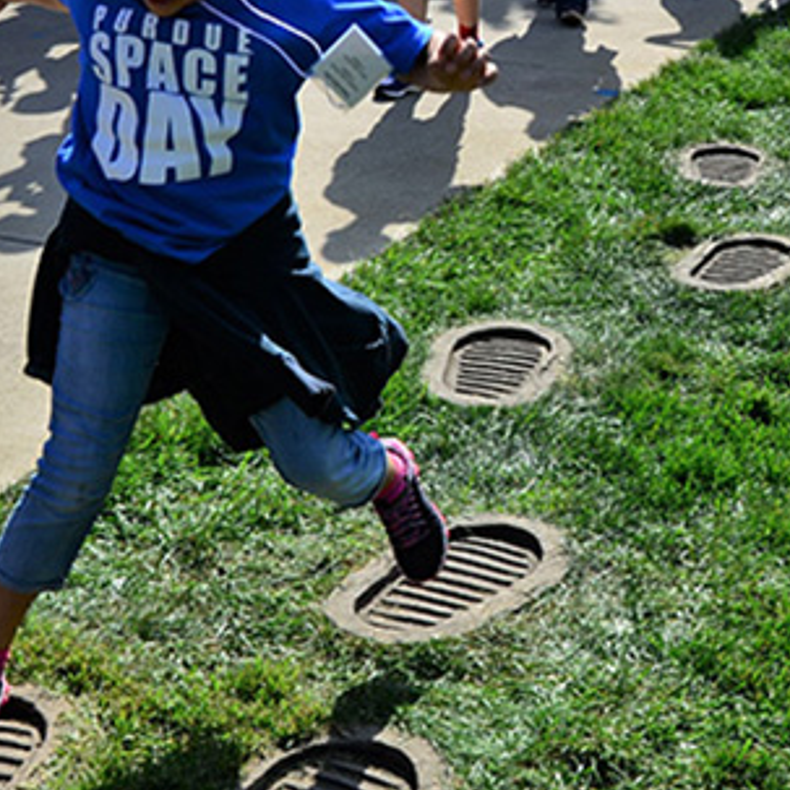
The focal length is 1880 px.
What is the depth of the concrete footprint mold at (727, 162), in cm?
701.2
